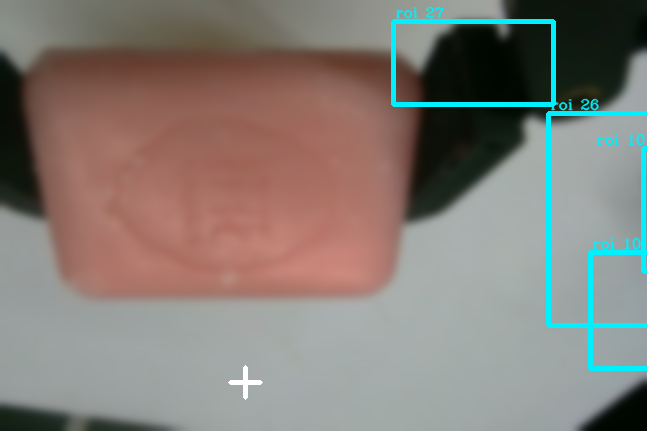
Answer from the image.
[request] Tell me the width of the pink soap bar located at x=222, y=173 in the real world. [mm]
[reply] The pink soap bar located at x=222, y=173: about 49 mm.
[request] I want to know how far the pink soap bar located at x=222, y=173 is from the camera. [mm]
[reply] 76 mm.
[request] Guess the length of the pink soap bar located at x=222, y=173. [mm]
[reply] 74 mm or so.
